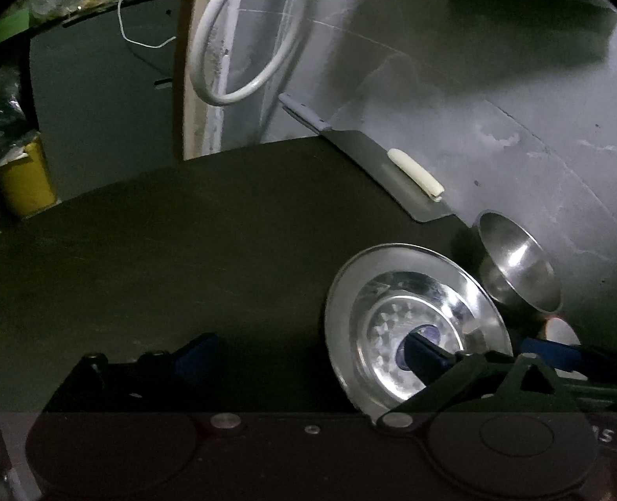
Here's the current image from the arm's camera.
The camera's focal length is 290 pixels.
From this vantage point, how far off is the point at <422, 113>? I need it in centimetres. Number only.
31.9
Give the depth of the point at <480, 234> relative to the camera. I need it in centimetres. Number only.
22.6
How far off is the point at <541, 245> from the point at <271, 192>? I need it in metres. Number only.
0.298
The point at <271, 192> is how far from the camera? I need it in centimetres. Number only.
26.5
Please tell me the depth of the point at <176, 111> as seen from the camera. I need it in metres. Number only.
0.556
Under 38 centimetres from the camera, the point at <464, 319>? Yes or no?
yes
